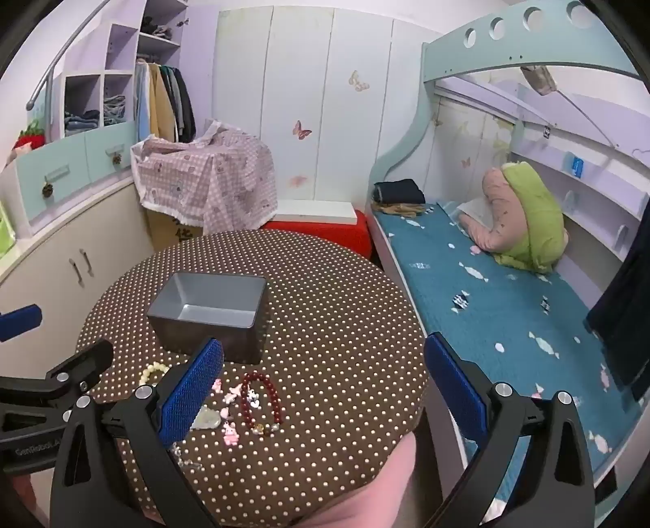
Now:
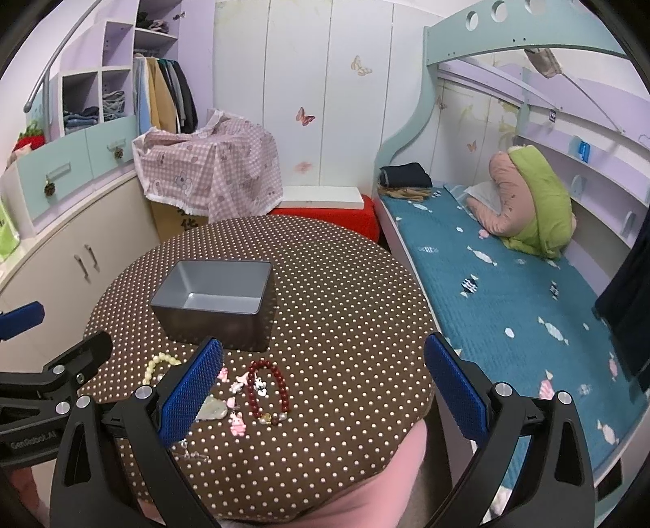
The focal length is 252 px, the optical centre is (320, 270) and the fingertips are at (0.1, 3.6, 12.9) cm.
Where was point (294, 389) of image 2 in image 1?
[286, 401]
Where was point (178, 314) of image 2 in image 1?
[172, 324]
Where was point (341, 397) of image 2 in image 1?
[331, 409]
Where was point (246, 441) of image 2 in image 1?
[239, 450]
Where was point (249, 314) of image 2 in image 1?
[244, 327]
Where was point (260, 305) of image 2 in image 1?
[254, 319]
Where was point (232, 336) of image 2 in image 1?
[226, 348]
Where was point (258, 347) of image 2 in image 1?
[252, 360]
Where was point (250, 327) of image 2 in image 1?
[244, 340]
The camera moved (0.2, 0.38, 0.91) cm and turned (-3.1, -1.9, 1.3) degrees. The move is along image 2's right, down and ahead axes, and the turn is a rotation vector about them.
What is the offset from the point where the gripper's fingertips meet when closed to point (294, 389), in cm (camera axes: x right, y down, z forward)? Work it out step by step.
Same point in image 1: (286, 401)
Lens distortion: too large to triangulate
Depth by eye: about 25.4 cm
Right of the camera: about -2.8 cm
Down from the camera: about 13.1 cm
Offset = (right, down, depth) - fingertips = (-2.8, 13.1, 25.4) - (0.1, 3.6, 12.9) = (-2.9, 9.5, 12.5) cm
Between the fingers? no
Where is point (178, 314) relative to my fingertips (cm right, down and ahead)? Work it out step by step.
Same point in image 1: (172, 324)
Lens distortion: too large to triangulate
Depth by eye: about 25.6 cm
Right of the camera: about -16.5 cm
Down from the camera: about 5.1 cm
Offset = (right, down, depth) - fingertips = (-16.5, 5.1, 25.6) - (0.1, 3.6, 12.9) = (-16.6, 1.5, 12.7) cm
Between the fingers? no
